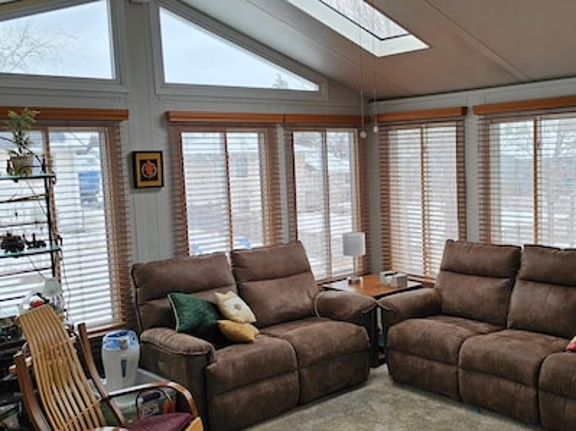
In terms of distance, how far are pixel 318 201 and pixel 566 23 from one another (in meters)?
2.79

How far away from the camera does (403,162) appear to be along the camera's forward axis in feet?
20.1

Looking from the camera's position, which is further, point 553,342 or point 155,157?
point 155,157

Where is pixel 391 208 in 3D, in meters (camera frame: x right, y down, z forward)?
(1.00, -0.07, 6.30)

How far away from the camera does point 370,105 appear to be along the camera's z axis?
639cm

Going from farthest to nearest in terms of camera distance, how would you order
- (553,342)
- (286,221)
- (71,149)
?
(286,221), (71,149), (553,342)

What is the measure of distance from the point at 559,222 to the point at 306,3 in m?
2.54

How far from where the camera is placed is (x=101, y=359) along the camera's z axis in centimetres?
483

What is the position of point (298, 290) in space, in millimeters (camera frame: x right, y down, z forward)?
(82, 585, 5165)

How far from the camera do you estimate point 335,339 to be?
4591mm

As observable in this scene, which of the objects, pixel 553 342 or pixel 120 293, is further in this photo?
pixel 120 293

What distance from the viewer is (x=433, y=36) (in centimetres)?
464

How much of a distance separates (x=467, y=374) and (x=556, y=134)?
6.50 feet

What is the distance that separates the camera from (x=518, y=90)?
16.6 ft

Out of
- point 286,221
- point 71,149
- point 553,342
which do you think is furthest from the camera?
point 286,221

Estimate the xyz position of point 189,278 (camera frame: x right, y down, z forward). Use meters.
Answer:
(-0.69, 0.45, 4.79)

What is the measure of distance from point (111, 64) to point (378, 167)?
8.70 feet

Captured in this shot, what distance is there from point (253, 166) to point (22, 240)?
6.86 feet

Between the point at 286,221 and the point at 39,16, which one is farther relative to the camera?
the point at 286,221

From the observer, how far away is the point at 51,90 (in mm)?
4678

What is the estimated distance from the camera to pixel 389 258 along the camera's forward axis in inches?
250

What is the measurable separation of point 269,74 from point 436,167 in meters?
1.69

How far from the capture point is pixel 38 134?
4.65 meters
